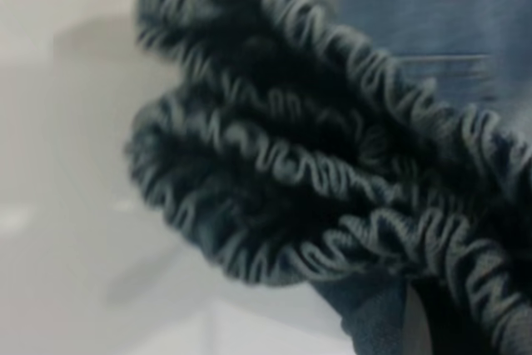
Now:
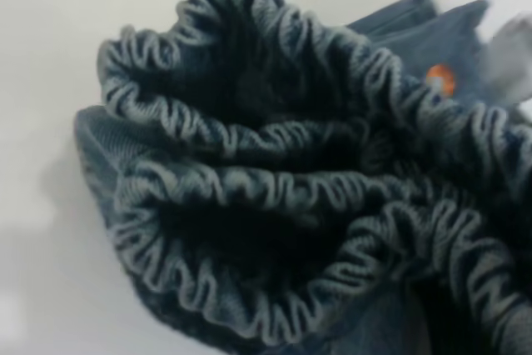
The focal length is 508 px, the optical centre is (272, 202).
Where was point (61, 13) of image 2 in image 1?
out of view
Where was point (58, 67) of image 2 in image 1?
out of view
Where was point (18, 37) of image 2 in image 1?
out of view
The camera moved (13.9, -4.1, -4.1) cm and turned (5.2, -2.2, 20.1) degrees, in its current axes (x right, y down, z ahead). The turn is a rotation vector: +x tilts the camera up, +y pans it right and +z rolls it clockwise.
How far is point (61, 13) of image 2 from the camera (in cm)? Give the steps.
Match in image 1: out of view, so can't triangulate
Depth ≈ 30.4 cm
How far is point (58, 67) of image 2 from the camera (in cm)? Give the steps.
Match in image 1: out of view, so can't triangulate
Depth ≈ 29.4 cm
